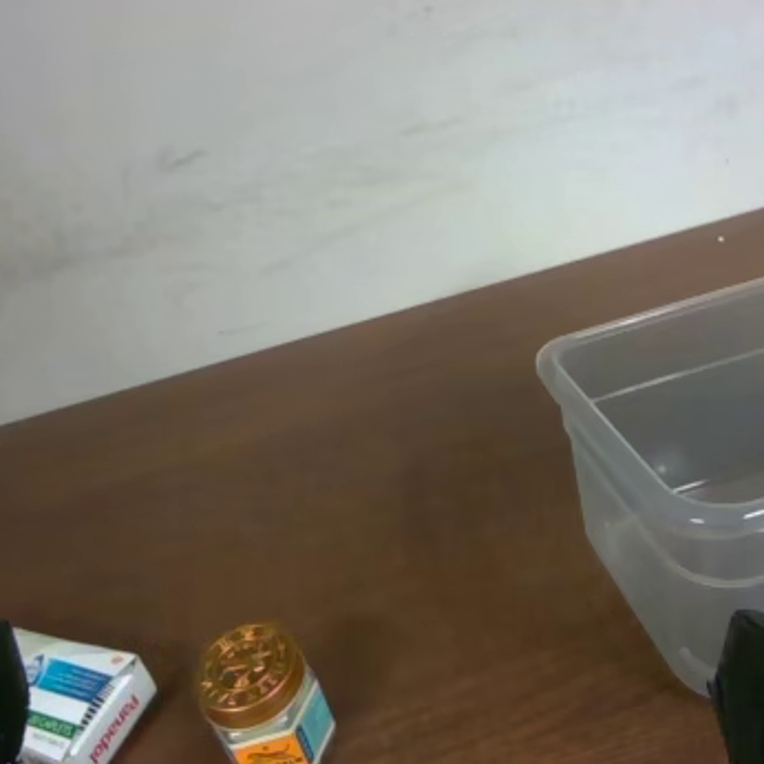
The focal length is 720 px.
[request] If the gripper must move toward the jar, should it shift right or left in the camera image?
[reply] left
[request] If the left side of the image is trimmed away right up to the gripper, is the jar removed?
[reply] yes
